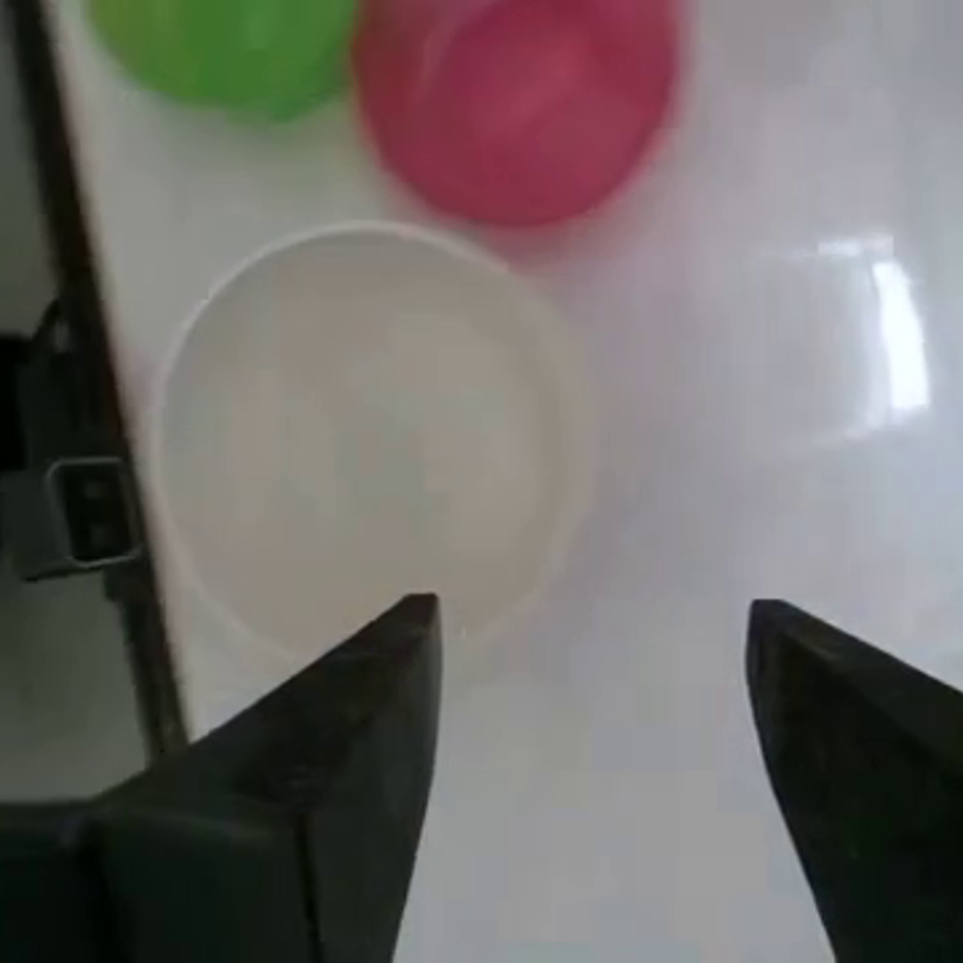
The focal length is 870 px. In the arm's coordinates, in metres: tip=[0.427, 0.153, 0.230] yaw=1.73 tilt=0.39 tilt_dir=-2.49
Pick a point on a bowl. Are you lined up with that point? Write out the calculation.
Bowl: pixel (362, 440)
Where the gripper would land: (661, 524)
Error right in the picture ≈ -0.115 m
Error up in the picture ≈ 0.033 m
Picture right, in the arm's axes = (cos(yaw), sin(yaw)) = (cos(1.73), sin(1.73)) = (-0.159, 0.987)
Picture up, in the arm's axes = (-sin(yaw), cos(yaw)) = (-0.987, -0.159)
Move = error right * picture right + error up * picture up = -0.115 * (-0.159, 0.987) + 0.033 * (-0.987, -0.159) = (-0.014, -0.119) m
Goal = tip + move = (0.427, 0.153) + (-0.014, -0.119) = (0.413, 0.034) m
Length of the move = sqrt((-0.014)^2 + (-0.119)^2) = 0.120 m
Lined up (within 0.02 m)? 0.120 >= 0.02, so no
